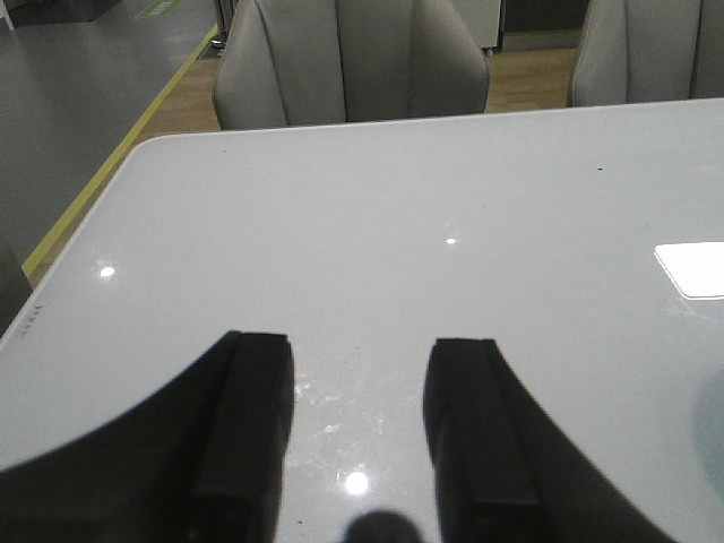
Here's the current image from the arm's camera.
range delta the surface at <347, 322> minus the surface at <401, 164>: -22.7 centimetres
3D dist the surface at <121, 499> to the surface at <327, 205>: 60.1 centimetres
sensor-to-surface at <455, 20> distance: 99.4 centimetres
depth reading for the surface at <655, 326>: 46.9 centimetres
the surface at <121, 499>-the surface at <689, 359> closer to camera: the surface at <121, 499>
